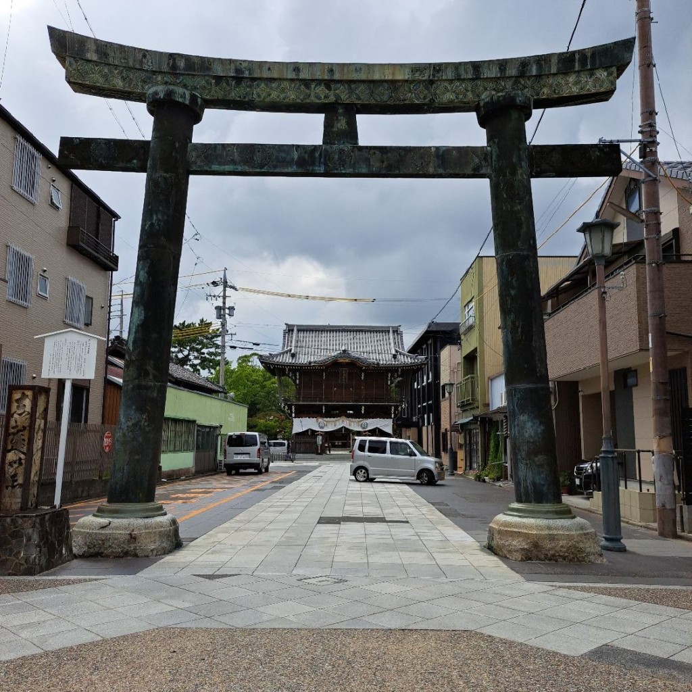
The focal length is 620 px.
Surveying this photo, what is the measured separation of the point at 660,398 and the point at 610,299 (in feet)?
12.5

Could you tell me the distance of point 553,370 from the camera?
18016 millimetres

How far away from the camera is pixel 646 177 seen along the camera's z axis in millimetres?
10633

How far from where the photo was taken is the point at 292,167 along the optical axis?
8.98 meters

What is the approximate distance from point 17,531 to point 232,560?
98.9 inches

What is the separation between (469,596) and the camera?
6.10m

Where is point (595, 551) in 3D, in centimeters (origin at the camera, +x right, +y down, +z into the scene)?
(315, 260, 785)

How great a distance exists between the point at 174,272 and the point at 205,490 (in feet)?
42.2

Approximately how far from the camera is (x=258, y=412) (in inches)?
2635

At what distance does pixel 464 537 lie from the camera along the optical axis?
397 inches

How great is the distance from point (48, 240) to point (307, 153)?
1189cm

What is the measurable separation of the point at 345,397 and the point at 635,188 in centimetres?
3741

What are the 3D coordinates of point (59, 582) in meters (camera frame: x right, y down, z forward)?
(-3.00, 2.49, 6.52)

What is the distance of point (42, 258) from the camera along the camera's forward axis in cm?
1755

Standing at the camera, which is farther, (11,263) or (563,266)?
(563,266)

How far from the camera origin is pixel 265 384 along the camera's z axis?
230 feet

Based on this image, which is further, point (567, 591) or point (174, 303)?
point (174, 303)

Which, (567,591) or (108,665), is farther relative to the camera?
(567,591)

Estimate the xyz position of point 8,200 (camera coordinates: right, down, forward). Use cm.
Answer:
(-854, -368, 1570)

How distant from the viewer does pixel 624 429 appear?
17.0 meters

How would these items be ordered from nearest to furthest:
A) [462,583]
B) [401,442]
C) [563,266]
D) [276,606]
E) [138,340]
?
[276,606] < [462,583] < [138,340] < [401,442] < [563,266]

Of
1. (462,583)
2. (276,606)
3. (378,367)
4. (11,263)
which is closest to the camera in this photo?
(276,606)

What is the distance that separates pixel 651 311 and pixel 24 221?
15.2 metres
